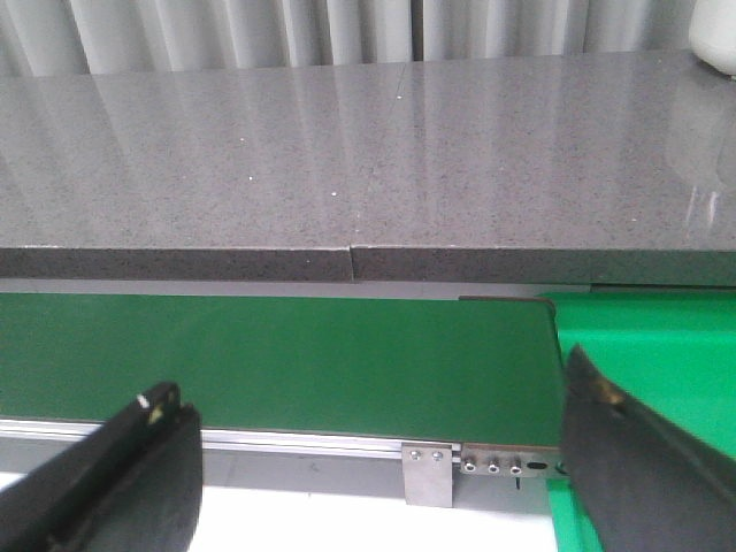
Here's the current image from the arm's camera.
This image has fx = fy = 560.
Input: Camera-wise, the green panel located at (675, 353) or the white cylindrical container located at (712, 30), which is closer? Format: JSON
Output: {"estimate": "green panel"}
